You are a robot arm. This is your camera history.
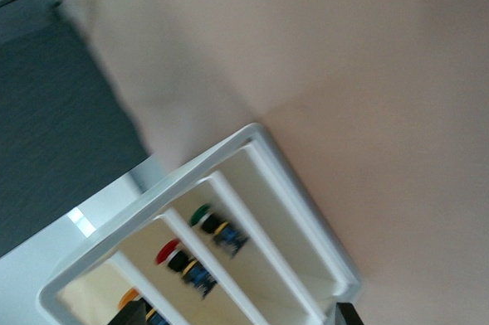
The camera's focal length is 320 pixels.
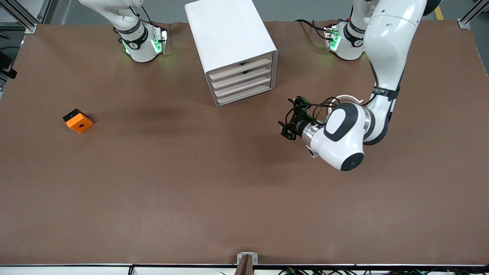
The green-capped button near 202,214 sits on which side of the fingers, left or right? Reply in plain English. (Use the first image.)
Left for the green-capped button near 202,214.
